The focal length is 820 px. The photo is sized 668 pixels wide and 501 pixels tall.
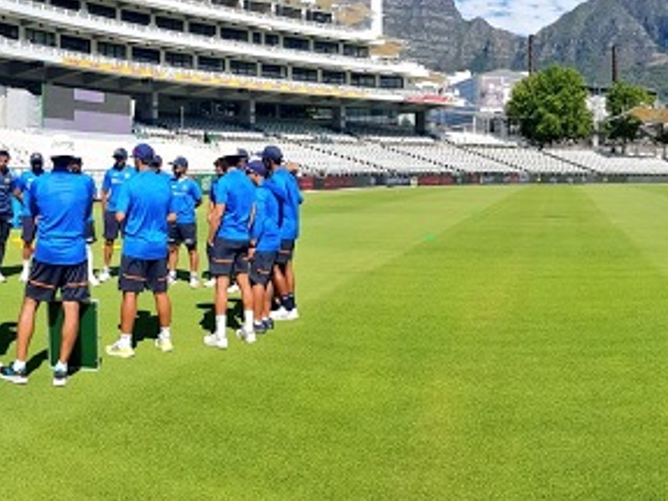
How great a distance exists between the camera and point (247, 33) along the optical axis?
3101 inches

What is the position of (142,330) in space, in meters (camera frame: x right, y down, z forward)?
(-2.27, 0.96, 10.73)

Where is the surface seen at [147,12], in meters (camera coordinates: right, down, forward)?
(-15.43, -20.11, 71.77)

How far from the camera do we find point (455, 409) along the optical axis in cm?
703

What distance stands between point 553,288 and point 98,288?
24.4 feet

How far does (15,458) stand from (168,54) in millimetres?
69248

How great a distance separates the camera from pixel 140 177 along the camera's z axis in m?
8.72

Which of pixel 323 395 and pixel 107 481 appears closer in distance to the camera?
pixel 107 481

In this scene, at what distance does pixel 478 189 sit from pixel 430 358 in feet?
167

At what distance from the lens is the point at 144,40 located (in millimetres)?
67556

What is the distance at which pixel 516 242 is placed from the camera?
67.1ft

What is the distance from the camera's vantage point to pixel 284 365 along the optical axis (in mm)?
8779

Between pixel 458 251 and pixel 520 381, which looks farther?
pixel 458 251

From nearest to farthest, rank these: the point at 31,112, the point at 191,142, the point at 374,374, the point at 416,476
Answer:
the point at 416,476
the point at 374,374
the point at 31,112
the point at 191,142

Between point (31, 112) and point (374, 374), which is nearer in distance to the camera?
point (374, 374)

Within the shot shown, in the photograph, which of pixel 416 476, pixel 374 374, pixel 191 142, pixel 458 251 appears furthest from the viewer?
pixel 191 142

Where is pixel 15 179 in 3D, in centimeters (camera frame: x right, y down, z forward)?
(-582, -136, 1652)

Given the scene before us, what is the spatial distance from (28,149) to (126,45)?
1103 inches

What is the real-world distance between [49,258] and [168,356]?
1.81 metres

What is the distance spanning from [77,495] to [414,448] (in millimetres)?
2222

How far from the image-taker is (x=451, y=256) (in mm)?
17635

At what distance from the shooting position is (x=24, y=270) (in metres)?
15.6

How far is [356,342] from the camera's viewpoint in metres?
9.68
